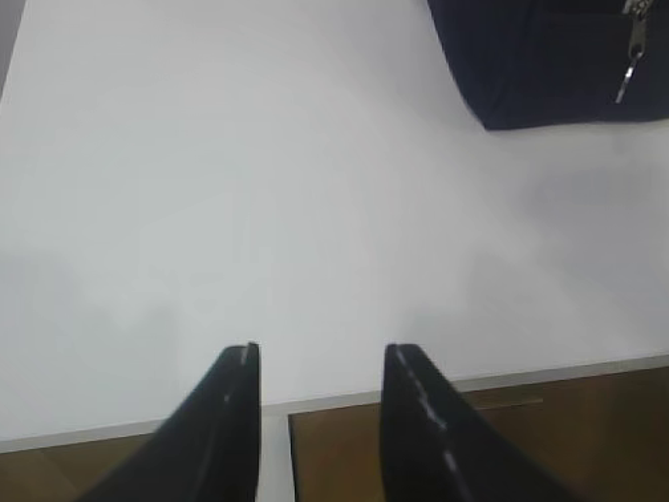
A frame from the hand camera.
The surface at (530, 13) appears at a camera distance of 354 millimetres.
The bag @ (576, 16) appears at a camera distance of 351 millimetres.
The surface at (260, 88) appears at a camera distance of 467 millimetres.
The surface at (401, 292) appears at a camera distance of 370 millimetres.
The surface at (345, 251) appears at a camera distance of 386 millimetres.
